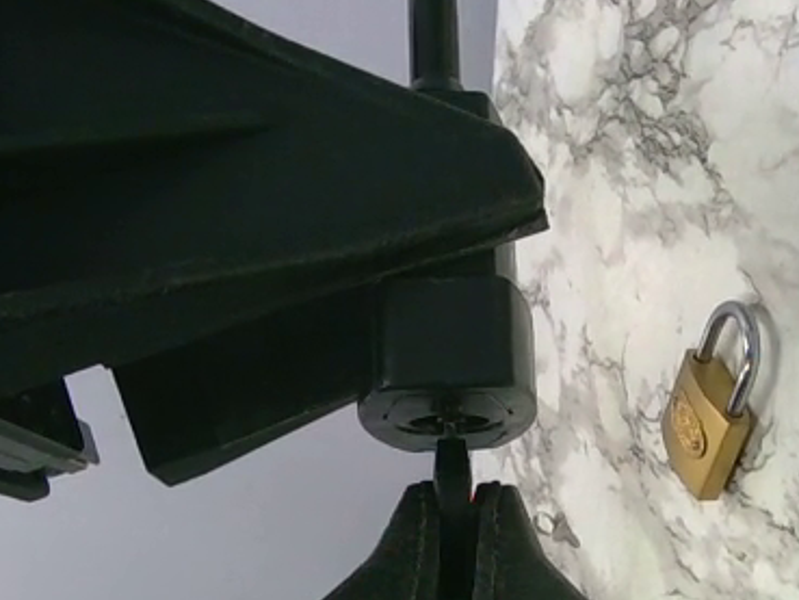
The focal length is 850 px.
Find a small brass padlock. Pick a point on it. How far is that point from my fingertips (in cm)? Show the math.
Where the fingertips would meet: pixel (475, 505), depth ~ 14.9 cm
Small brass padlock: pixel (706, 425), depth ~ 24.9 cm
Forward = object depth - fingertip depth = 24.9 - 14.9 = 10.0 cm
Right of the fingertips ~ 6.4 cm
Down from the fingertips ~ -1.0 cm
Straight-line distance = sqrt(forward**2 + right**2 + down**2) = sqrt(10.0**2 + 6.4**2 + (-1.0)**2) = 11.9 cm
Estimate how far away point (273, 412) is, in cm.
16.9
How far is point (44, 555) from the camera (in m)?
0.654
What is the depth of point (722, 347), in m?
0.263
